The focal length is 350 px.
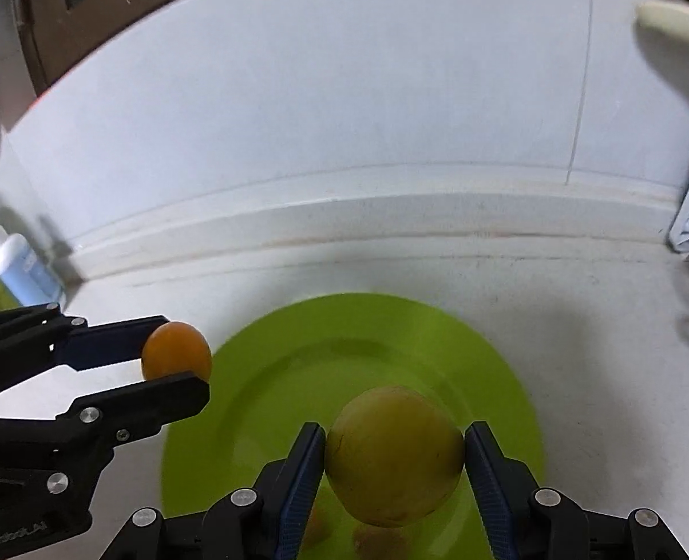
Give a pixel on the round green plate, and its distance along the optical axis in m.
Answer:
(286, 376), 0.222 m

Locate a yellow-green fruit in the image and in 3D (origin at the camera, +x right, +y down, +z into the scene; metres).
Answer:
(395, 470), at (0.014, 0.056, 0.092)

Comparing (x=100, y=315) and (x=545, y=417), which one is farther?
(x=100, y=315)

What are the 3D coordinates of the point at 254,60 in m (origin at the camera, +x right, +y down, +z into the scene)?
(-0.073, -0.167, 0.224)

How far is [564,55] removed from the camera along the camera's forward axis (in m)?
0.180

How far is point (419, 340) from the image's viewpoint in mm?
210

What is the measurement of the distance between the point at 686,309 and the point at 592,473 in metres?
0.184

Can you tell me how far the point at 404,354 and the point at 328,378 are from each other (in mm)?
50

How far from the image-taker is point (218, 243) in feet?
1.113

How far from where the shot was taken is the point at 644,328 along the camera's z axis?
0.633 feet

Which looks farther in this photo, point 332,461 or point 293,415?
point 293,415

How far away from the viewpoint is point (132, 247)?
35.4cm

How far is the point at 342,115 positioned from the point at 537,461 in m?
0.263

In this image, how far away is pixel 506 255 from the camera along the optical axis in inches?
10.65

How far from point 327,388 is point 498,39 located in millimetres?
265

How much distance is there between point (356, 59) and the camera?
0.715 ft

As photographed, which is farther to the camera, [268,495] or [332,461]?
[332,461]

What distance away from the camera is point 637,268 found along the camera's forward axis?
0.769 feet

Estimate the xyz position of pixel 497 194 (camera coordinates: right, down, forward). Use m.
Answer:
(0.121, -0.073, 0.263)
